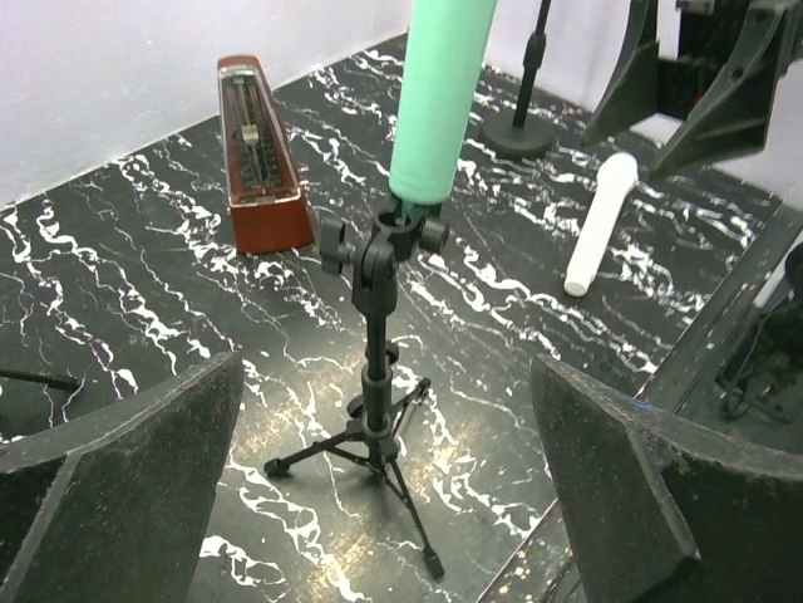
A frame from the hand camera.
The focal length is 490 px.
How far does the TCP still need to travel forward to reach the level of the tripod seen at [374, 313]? Close to 0.067 m.
